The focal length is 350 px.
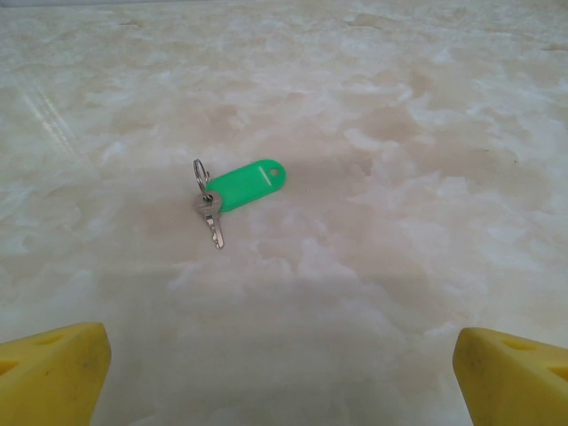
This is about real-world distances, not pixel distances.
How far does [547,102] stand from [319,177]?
0.175 metres

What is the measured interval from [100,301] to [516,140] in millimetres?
253

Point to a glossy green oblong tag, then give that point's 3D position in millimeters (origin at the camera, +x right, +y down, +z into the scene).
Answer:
(248, 185), at (-17, -17, 193)

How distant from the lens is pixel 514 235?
0.175m

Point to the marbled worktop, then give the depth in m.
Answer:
(426,133), 0.222 m

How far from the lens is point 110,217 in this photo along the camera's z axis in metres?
0.188

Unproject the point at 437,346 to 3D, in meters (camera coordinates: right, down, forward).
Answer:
(0.066, 0.054, 0.144)

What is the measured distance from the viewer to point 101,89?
0.856 ft

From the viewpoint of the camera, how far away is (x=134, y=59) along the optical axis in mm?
285

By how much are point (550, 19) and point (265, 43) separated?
0.254m

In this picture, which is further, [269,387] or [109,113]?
[109,113]

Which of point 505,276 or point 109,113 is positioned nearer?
point 505,276

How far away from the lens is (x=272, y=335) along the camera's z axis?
148 millimetres

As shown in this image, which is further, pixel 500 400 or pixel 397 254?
pixel 397 254

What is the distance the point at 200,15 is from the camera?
1.081 ft

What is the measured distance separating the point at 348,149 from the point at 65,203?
167mm

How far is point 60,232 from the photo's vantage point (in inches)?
7.18

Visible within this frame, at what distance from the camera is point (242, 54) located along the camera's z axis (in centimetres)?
28.4

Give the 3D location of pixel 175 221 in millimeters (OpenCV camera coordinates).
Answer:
(-54, 3, 185)
